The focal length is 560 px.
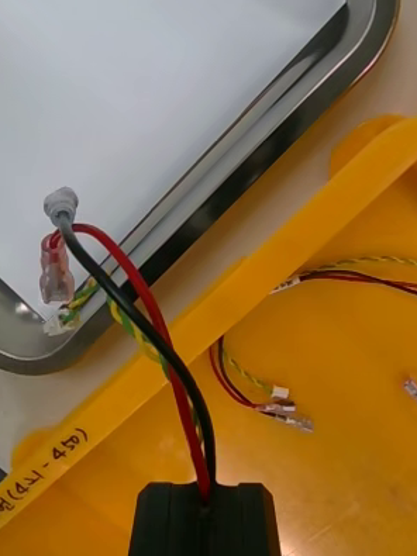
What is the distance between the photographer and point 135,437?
1.058ft

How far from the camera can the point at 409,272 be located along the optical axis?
273 mm

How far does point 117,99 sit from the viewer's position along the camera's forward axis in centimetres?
25.0

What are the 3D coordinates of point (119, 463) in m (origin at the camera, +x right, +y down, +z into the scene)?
(-0.052, 0.107, 0.330)

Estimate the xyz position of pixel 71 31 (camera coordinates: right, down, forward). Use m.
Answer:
(-0.062, -0.111, 0.240)

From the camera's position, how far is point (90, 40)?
241mm

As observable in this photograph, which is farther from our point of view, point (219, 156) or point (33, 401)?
point (33, 401)

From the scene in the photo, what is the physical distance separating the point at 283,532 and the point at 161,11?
0.294 m

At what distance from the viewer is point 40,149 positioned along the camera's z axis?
0.262 m

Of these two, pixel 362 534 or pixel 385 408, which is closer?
pixel 385 408

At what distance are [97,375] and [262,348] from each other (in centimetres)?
9.2

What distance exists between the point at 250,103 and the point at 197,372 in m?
0.142

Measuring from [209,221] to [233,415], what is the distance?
12.3 centimetres

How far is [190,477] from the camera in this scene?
1.081ft

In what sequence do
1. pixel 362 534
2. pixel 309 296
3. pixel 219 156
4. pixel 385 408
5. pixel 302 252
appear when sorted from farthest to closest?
pixel 362 534 > pixel 385 408 > pixel 309 296 > pixel 219 156 > pixel 302 252

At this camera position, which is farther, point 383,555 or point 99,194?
point 383,555

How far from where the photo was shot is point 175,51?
0.788 feet

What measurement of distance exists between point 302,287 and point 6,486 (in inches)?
6.55

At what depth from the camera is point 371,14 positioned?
20.4cm

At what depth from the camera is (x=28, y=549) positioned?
0.300m

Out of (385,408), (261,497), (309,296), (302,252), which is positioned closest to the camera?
(261,497)

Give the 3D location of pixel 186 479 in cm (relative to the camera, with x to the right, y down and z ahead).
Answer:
(-1.3, 11.6, 33.1)

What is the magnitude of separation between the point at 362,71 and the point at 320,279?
106 millimetres
